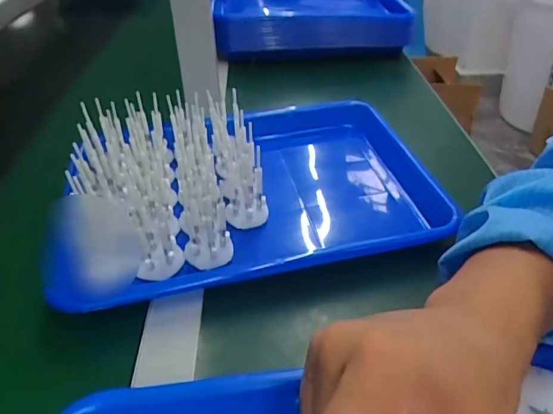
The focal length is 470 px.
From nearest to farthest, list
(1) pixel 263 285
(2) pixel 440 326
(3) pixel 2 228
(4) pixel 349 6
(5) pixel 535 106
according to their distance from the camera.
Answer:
1. (2) pixel 440 326
2. (1) pixel 263 285
3. (3) pixel 2 228
4. (4) pixel 349 6
5. (5) pixel 535 106

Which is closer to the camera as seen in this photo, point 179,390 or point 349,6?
point 179,390

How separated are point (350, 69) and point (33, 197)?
1.740 feet

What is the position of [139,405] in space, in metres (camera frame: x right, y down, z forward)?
(-0.075, 0.111, 0.279)

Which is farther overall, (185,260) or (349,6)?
(349,6)

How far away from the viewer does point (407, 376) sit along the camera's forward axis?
6.59 inches

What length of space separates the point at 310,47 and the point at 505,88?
1795 millimetres

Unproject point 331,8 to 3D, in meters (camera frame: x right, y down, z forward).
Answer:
(0.104, -0.370, 0.847)

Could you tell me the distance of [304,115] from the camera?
548 millimetres

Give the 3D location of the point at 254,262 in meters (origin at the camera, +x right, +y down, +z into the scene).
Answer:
(-0.017, 0.045, 0.394)

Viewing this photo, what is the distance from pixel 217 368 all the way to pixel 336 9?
73.1 centimetres

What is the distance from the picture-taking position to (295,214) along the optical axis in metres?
0.451

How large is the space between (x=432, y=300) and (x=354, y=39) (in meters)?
0.569

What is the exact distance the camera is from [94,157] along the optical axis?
44.1 cm

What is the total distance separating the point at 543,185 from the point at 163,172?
13.24 inches

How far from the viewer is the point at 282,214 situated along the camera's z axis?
0.447 m

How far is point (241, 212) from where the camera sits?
423 millimetres

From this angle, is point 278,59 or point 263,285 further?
point 278,59

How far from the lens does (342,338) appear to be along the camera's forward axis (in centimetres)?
19.3

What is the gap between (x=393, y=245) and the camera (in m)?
0.379

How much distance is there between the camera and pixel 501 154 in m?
1.723

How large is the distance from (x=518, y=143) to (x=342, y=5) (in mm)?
1198

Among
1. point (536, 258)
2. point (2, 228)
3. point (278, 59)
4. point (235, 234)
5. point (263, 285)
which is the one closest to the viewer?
point (536, 258)
